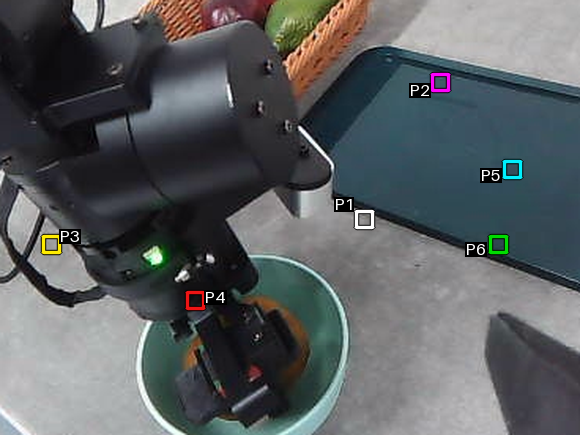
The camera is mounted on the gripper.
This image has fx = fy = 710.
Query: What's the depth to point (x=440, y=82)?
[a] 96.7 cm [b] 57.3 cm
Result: [b]
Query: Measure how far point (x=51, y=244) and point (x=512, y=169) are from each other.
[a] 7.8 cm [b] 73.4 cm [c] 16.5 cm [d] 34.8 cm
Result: [d]
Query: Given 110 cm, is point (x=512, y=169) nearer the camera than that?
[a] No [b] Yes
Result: [b]
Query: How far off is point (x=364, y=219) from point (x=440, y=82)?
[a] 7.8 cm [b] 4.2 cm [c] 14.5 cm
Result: [c]
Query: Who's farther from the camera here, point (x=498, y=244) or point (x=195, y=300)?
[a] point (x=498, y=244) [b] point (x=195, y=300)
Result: [a]
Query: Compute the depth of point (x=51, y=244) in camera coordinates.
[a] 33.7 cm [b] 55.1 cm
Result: [b]
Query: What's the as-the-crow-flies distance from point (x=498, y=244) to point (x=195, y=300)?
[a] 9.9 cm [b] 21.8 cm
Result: [b]
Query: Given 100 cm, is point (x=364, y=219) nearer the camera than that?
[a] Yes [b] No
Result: [a]
